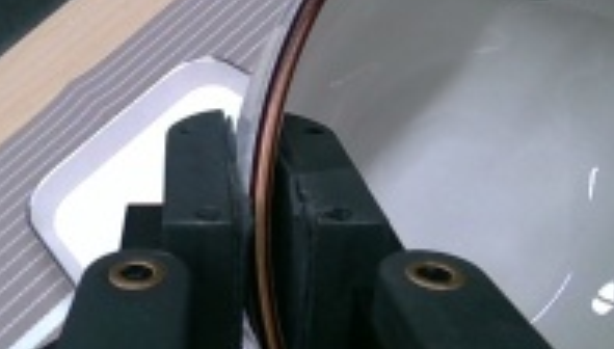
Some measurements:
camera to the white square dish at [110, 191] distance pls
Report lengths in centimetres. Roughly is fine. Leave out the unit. 39
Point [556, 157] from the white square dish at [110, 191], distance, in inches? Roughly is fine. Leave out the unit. 11
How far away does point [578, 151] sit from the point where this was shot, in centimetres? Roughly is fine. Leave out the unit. 15
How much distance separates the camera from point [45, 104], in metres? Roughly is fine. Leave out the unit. 0.46
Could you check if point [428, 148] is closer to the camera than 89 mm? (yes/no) no
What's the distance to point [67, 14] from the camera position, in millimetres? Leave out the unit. 530
